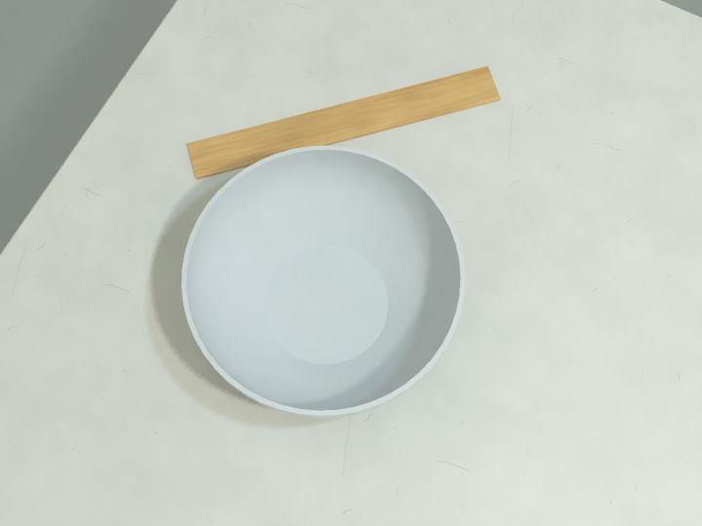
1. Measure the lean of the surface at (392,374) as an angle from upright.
42 deg.
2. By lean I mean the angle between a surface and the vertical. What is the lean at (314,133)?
90 deg.
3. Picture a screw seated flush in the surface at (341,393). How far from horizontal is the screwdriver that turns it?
46 deg.
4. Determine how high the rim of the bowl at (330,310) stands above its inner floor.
7.5 centimeters.
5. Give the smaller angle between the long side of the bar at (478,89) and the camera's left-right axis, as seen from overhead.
16 deg.
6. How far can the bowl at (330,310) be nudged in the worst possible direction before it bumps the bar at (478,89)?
5.3 centimeters.
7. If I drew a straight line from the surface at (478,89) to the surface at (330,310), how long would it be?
23.2 centimeters.
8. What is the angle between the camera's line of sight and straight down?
19 deg.
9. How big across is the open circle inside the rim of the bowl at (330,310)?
19.2 centimeters.
